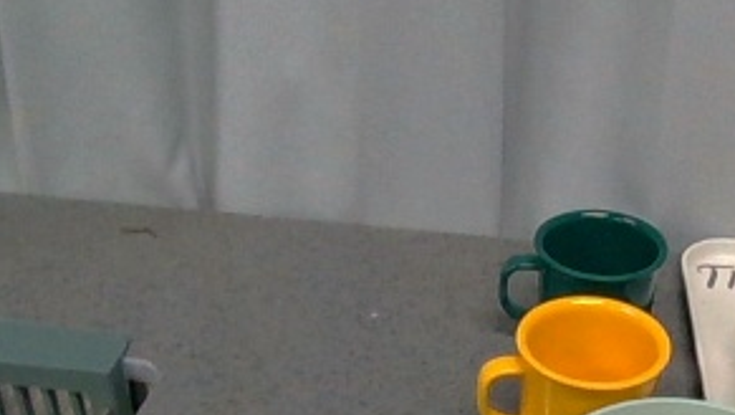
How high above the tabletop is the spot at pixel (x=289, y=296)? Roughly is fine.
0 millimetres

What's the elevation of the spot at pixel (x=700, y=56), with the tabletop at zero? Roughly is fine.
148 millimetres

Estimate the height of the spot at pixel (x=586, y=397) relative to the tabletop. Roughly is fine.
62 millimetres

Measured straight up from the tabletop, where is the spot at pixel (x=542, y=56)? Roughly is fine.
135 millimetres

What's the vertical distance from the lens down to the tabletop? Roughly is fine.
344 millimetres

